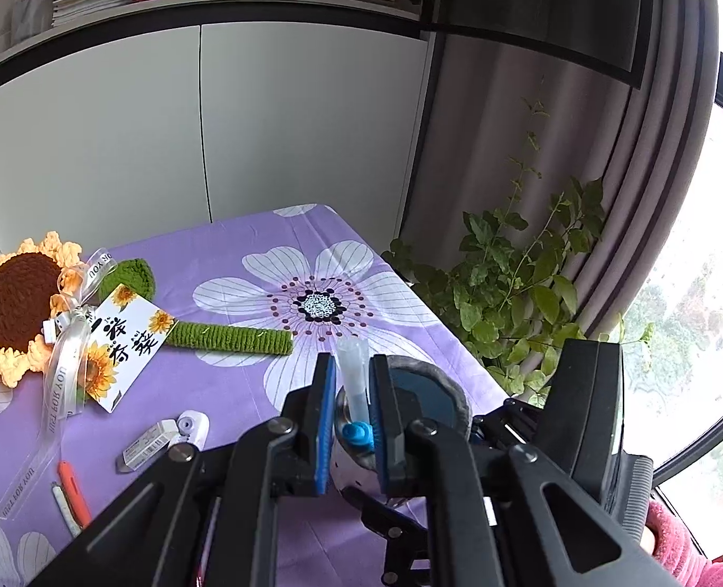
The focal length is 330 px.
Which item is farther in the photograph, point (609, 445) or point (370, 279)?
point (370, 279)

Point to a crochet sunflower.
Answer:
(16, 302)

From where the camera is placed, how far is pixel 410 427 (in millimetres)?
81

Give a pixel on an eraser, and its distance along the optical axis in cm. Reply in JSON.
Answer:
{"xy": [146, 447], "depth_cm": 18.2}

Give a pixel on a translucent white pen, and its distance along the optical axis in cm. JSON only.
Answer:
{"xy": [353, 376], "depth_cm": 12.5}

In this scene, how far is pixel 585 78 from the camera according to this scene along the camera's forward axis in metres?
0.413

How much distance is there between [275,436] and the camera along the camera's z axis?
0.076m

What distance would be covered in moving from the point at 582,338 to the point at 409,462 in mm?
654

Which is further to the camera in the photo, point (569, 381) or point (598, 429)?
point (569, 381)

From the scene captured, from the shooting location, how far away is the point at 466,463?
66mm

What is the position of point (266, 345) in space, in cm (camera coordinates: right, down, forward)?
(-8.4, 4.7, 27.8)

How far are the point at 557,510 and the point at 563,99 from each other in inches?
27.45

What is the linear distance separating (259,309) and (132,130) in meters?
0.448

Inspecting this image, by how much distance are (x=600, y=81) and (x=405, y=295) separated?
22.90 inches

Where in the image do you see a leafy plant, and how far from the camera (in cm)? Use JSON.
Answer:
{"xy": [518, 286], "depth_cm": 53.3}

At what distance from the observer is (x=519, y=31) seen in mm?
423

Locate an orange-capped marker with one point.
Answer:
(73, 486)

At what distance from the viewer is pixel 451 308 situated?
0.587 m

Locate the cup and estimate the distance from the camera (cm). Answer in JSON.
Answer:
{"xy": [433, 397], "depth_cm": 17.3}

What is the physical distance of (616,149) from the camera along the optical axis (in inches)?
16.87

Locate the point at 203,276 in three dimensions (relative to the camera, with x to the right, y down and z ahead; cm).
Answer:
(-18.8, -1.9, 35.3)

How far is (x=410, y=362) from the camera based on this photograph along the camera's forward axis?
182 millimetres

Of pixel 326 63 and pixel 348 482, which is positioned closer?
pixel 348 482
